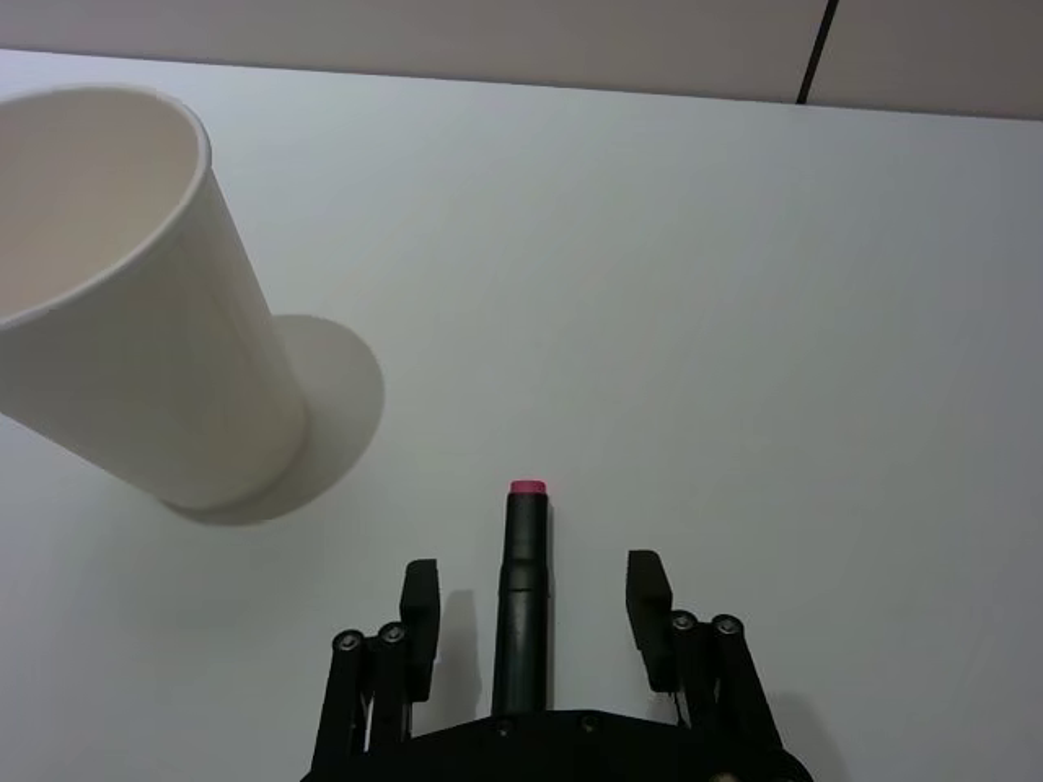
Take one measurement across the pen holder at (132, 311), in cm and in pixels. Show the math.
Real span ≈ 12.0 cm
Edges: (154, 92), (154, 494)
Span in the image = 494 - 92 = 402 px
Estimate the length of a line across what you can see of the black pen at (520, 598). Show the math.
Real span ≈ 1.5 cm
Edges: (499, 597), (550, 600)
Span in the image = sqrt((550 - 499)^2 + (600 - 597)^2) = 51 px
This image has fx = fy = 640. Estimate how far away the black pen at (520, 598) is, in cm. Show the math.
Distance = focal length * real span / span in the image = 640 * 1.5 / 51 = 18.8 cm
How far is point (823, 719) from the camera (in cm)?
18.8
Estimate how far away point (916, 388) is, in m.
0.24
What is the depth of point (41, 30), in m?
0.40
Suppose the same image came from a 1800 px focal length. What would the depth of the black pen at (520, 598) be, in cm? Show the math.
Distance = focal length * real span / span in the image = 1800 * 1.5 / 51 = 52.9 cm
